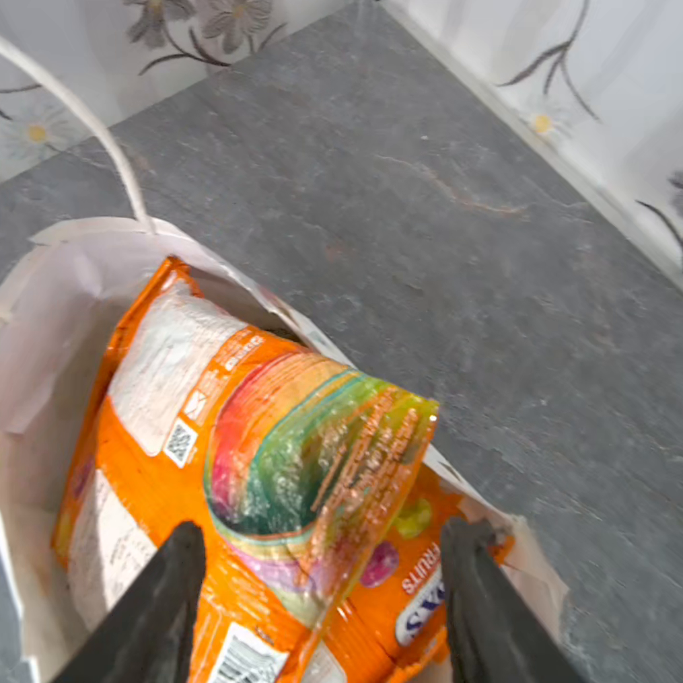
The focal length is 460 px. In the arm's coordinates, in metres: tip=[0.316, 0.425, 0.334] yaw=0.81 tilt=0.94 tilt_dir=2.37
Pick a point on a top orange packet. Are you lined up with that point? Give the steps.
Top orange packet: pixel (247, 424)
Going straight down, the gripper lands at: (310, 545)
Gap right in the picture ~ -0.020 m
Gap up in the picture ~ 0.032 m
Picture right, in the arm's axes = (cos(yaw), sin(yaw)) = (cos(0.81), sin(0.81)) = (0.689, 0.724)
Picture up, in the arm's axes = (-sin(yaw), cos(yaw)) = (-0.724, 0.689)
Move = gap right * picture right + gap up * picture up = -0.020 * (0.689, 0.724) + 0.032 * (-0.724, 0.689) = (-0.037, 0.008) m
New position = tip + move = (0.316, 0.425) + (-0.037, 0.008) = (0.279, 0.433) m
Length of the move = sqrt((-0.037)**2 + 0.008**2) = 0.038 m
Lined up (within 0.02 m)? 0.038 >= 0.02, so no
